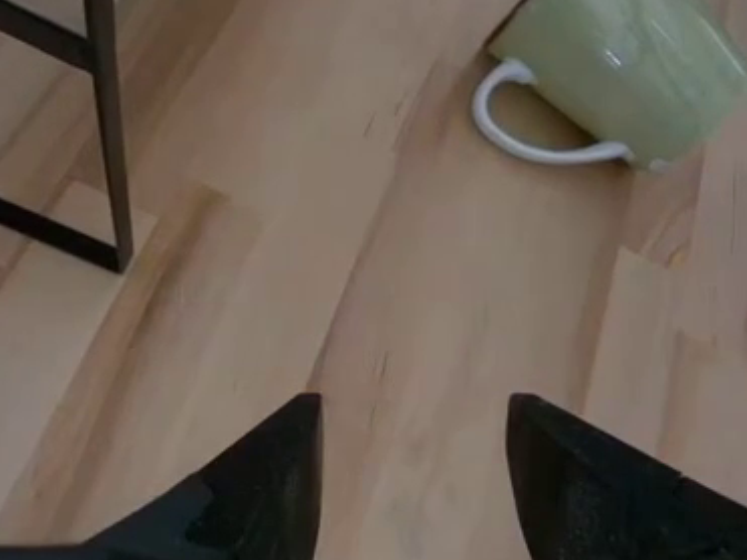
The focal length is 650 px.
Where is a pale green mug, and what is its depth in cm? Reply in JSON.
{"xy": [611, 39], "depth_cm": 32.5}
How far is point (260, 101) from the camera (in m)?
0.338
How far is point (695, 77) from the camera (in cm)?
33.1
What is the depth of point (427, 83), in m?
0.373
